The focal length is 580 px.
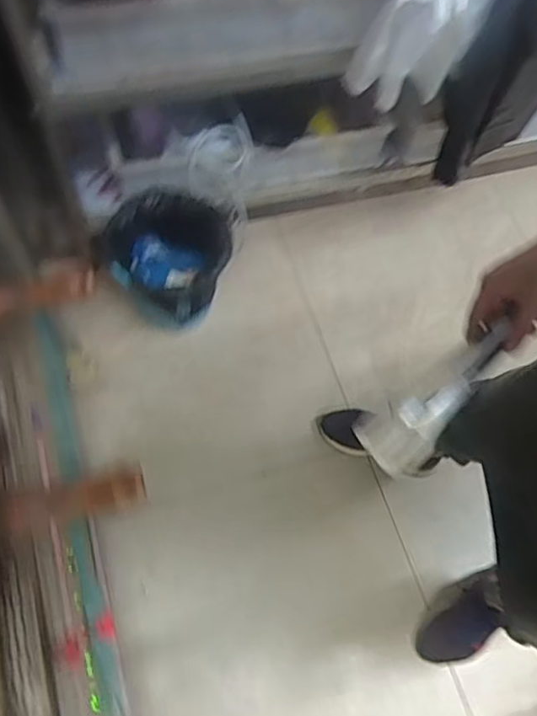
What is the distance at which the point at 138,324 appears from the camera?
3.930 feet

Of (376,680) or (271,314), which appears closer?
(376,680)

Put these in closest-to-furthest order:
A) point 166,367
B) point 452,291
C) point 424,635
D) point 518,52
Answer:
point 518,52, point 424,635, point 166,367, point 452,291

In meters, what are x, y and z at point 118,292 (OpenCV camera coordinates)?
(-0.309, -0.133, 1.178)

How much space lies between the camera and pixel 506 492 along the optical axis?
72.8cm

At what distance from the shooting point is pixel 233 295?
126.6 centimetres

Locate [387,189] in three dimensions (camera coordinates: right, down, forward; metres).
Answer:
(0.289, -0.413, 1.435)

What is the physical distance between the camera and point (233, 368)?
1207 millimetres

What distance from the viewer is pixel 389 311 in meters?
1.324

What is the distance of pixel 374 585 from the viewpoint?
3.618 ft

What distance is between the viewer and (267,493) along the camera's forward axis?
1.143 meters

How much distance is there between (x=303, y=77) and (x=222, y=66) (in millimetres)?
144

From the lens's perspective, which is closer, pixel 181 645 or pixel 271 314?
pixel 181 645

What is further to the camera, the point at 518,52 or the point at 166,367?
the point at 166,367

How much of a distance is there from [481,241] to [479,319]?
2.938ft

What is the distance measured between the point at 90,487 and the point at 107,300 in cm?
76.3

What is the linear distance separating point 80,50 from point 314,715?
45.43 inches

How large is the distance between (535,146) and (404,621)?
1.100 m

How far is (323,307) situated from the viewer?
4.310 ft

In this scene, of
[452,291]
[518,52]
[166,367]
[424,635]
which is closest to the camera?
[518,52]

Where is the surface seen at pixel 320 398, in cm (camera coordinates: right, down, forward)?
(10.7, 8.4, 120.6)

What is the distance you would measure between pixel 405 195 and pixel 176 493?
907 millimetres

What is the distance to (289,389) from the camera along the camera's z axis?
120.6 cm
